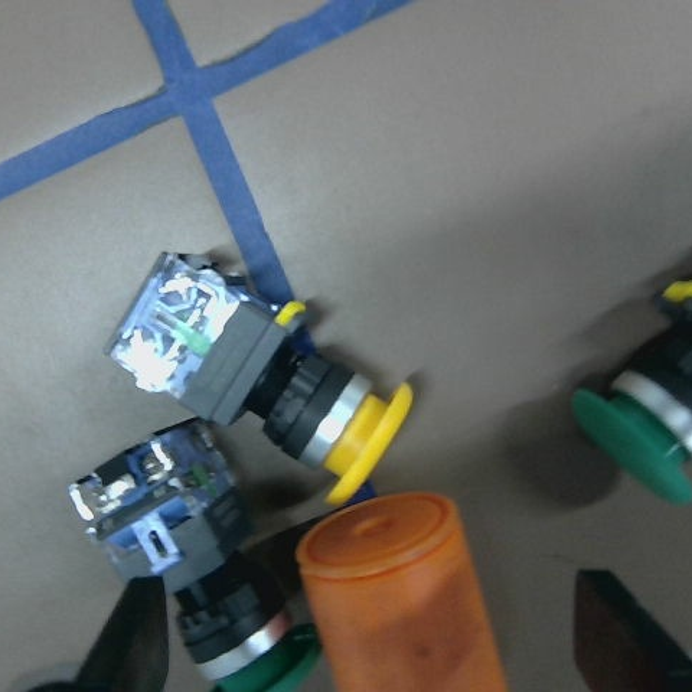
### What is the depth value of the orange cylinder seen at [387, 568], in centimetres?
16.1

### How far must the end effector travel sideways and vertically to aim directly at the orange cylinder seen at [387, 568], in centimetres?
0.6 right, 0.4 up

